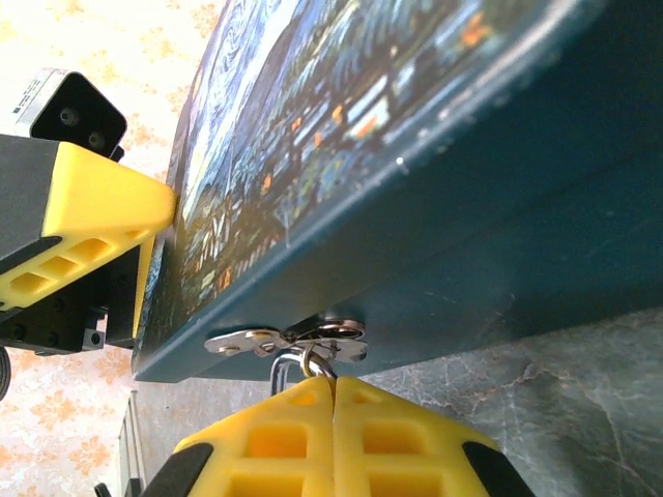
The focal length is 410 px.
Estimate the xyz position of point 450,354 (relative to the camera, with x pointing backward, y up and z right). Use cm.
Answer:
(-11.6, -3.1, 3.3)

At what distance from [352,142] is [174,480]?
0.169 feet

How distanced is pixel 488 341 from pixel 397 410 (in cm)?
3.9

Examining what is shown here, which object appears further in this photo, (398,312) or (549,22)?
(398,312)

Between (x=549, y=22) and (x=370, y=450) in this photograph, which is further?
(x=370, y=450)

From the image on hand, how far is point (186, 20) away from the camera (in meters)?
0.641

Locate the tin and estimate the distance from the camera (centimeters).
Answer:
(414,154), 3.5 centimeters

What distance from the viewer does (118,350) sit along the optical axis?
0.622 m

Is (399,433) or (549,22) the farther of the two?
(399,433)

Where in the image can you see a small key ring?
(322, 363)

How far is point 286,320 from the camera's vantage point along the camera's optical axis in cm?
7.9

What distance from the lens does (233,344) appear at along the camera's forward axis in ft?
0.293

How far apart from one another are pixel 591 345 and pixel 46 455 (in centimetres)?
74.7

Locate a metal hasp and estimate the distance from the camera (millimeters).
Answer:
(312, 341), 96 millimeters

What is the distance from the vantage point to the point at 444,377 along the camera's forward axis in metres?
0.118

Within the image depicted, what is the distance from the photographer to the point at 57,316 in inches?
6.95

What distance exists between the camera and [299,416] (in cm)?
7.3

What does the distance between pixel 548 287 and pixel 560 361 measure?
0.031 meters

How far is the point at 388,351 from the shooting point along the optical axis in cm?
11.6

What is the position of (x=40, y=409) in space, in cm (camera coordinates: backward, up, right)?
(-57.8, -23.7, -42.5)
